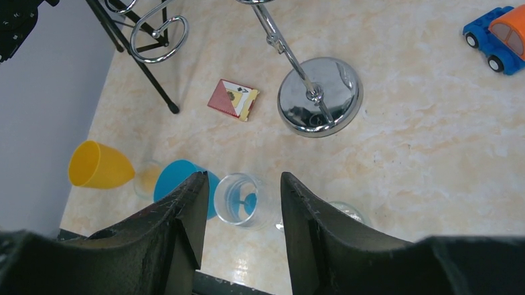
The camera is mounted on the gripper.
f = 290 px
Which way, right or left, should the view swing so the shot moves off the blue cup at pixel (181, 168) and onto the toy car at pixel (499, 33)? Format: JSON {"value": "right"}
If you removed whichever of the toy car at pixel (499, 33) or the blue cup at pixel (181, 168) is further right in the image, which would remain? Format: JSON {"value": "the blue cup"}
